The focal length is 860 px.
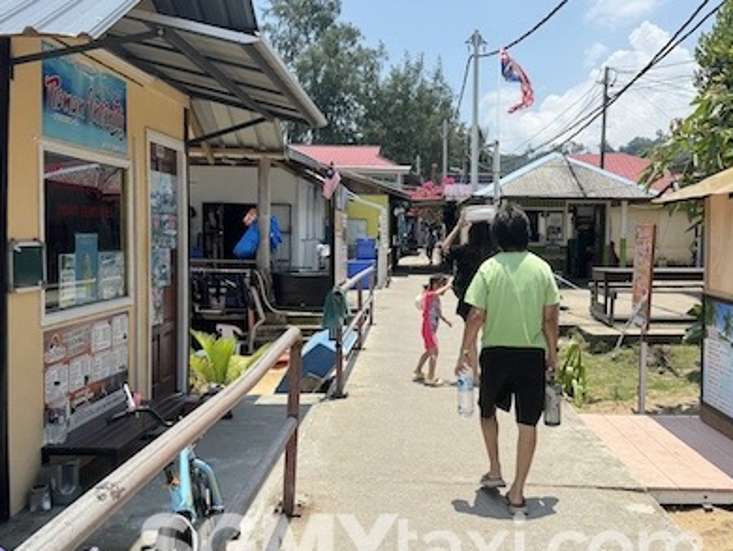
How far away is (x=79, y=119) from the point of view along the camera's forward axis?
5498mm

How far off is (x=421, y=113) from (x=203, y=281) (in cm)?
3620

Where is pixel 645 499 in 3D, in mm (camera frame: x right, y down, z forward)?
(1688, 1353, 5081)

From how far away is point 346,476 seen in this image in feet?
18.0

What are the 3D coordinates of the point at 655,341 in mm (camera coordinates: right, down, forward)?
(4118, 940, 11987)

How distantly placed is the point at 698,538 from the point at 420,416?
3.00 meters

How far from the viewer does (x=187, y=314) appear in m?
8.04

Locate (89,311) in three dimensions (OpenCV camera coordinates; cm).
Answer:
(-182, 23, 575)

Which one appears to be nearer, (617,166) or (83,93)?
(83,93)

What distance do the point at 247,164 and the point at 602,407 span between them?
7742 millimetres

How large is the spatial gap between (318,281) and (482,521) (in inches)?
354

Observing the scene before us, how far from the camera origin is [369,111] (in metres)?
46.0

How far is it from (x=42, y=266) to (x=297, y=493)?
1965 millimetres

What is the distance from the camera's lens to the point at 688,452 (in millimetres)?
6366

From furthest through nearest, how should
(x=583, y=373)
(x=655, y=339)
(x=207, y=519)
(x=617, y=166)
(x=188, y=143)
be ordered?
(x=617, y=166), (x=655, y=339), (x=583, y=373), (x=188, y=143), (x=207, y=519)

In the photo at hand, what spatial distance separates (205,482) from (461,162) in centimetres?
6290

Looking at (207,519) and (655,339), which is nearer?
(207,519)

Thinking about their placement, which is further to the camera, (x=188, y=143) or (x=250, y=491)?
(x=188, y=143)

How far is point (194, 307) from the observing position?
40.9 feet

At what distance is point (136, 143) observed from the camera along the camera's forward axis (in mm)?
6574

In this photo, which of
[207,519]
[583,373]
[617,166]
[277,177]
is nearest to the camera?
[207,519]

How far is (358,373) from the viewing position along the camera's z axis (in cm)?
967

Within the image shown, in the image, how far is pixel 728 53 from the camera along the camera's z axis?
976 cm
